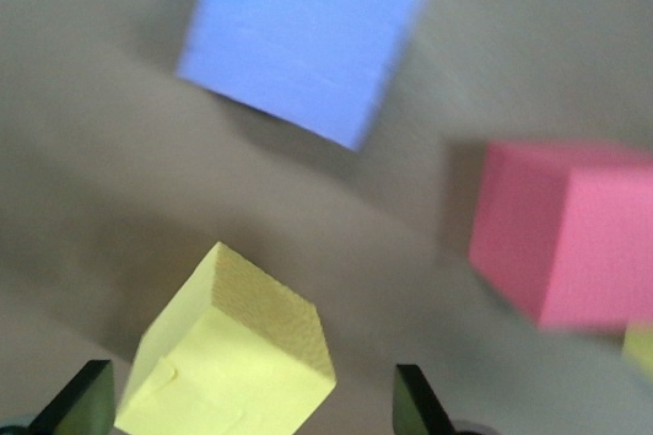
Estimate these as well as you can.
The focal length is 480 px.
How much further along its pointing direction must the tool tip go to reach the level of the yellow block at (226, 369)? 0.3 in
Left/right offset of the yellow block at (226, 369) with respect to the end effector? 0.4 in left
